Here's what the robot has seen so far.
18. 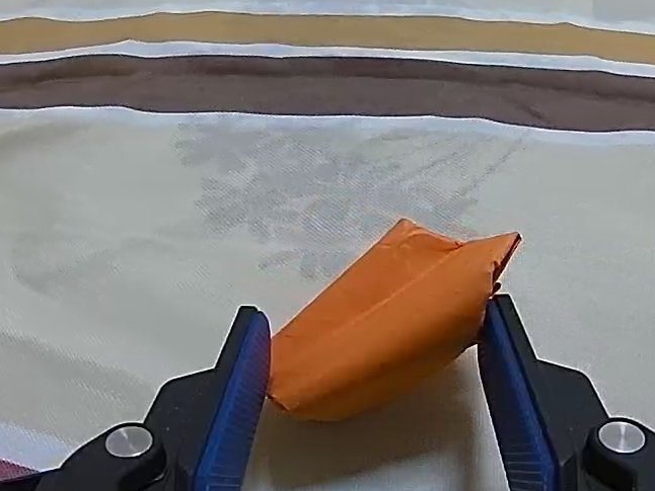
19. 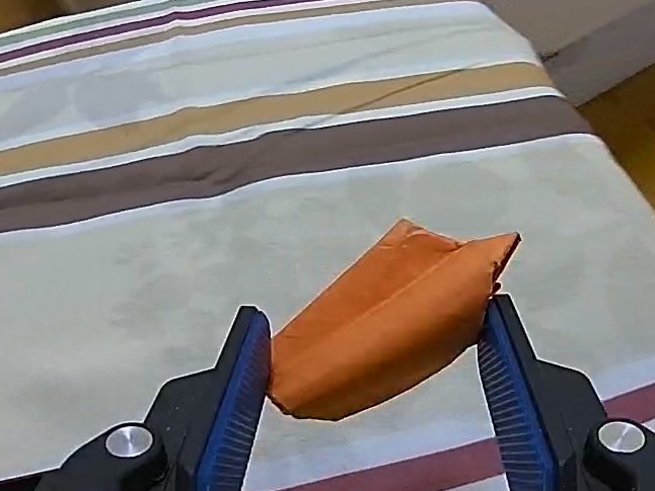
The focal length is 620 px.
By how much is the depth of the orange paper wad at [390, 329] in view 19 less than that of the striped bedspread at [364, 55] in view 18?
4.1 inches

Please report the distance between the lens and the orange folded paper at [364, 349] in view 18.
About 4.4 inches

